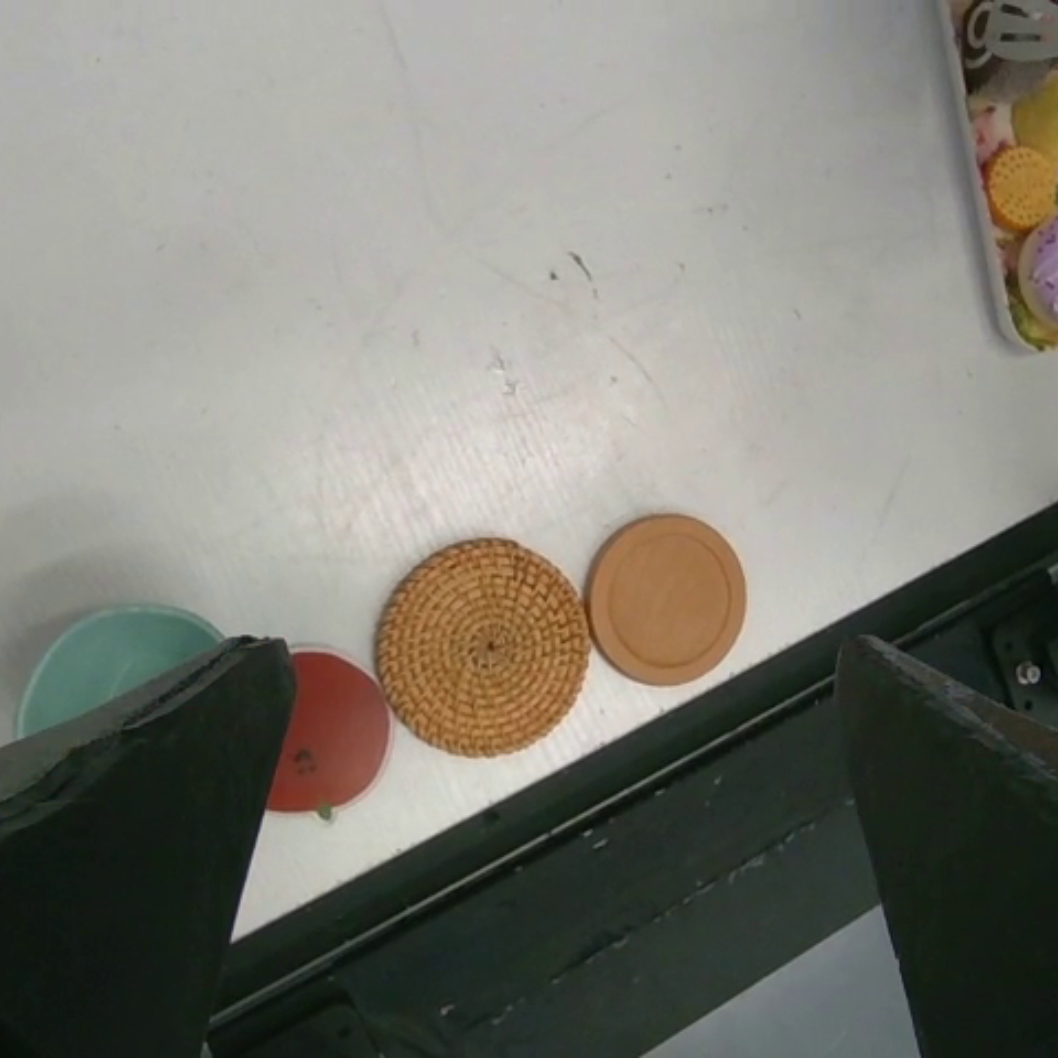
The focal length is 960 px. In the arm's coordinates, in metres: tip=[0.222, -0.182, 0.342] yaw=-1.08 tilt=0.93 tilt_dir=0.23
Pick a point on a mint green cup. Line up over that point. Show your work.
Mint green cup: at (128, 644)
Where the gripper would land: (340, 583)
Offset right in the image ≈ -0.090 m
Offset up in the image ≈ -0.024 m
Image right, in the arm's axes = (cos(yaw), sin(yaw)) = (cos(-1.08), sin(-1.08)) = (0.471, -0.882)
Image up, in the arm's axes = (-sin(yaw), cos(yaw)) = (0.882, 0.471)
Move = offset right * image right + offset up * image up = -0.090 * (0.471, -0.882) + (-0.024) * (0.882, 0.471) = (-0.064, 0.068) m
Target = tip + move = (0.222, -0.182) + (-0.064, 0.068) = (0.158, -0.114) m
Length of the move = sqrt((-0.064)^2 + 0.068^2) = 0.093 m
Lined up before the move (within 0.02 m)? 0.093 >= 0.02, so no
